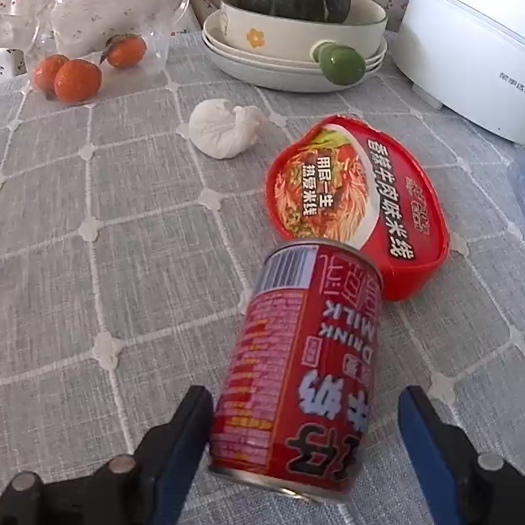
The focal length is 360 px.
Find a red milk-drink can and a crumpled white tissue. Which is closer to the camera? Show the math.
Red milk-drink can: pixel (295, 367), depth ~ 9.9 cm
Crumpled white tissue: pixel (226, 127), depth ~ 19.1 cm
Comparison: 9.9 < 19.1
Closer: red milk-drink can
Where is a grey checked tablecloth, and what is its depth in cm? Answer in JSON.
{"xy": [28, 286], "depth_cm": 13.8}
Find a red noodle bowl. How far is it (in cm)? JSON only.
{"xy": [360, 210], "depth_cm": 17.2}
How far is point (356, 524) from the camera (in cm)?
12.3
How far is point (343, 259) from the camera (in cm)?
12.0
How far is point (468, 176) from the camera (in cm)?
26.0
